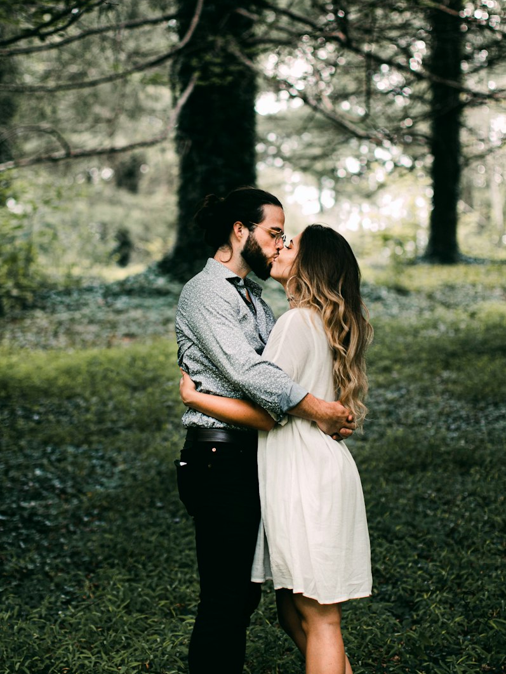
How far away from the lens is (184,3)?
33.1 feet

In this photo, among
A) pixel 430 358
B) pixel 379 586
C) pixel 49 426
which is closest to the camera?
pixel 379 586

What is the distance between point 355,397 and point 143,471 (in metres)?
4.04

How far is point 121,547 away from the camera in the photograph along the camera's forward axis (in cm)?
522

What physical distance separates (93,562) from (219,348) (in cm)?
305

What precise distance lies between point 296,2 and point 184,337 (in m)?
13.4

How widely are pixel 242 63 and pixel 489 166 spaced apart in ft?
72.1

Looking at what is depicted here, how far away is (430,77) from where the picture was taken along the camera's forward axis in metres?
7.21

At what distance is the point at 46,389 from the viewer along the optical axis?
8.59 meters

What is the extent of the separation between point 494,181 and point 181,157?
22846 mm

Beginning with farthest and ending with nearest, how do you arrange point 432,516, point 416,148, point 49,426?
point 416,148 > point 49,426 > point 432,516

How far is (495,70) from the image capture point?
1188 centimetres

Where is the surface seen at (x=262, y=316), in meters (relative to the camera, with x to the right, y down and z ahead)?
(0.04, -0.09, 3.11)

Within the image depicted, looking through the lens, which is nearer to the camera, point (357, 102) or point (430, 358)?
point (430, 358)

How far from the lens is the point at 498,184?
3145cm

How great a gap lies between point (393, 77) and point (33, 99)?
24.4ft

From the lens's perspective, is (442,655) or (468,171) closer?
(442,655)

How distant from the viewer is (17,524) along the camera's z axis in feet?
18.7

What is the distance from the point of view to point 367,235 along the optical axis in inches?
765

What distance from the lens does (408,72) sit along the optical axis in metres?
7.16

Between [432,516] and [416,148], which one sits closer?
[432,516]

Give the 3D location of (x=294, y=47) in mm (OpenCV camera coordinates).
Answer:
(454, -3116, 7679)

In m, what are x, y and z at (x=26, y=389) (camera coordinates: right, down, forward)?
(-2.71, 0.64, 8.54)
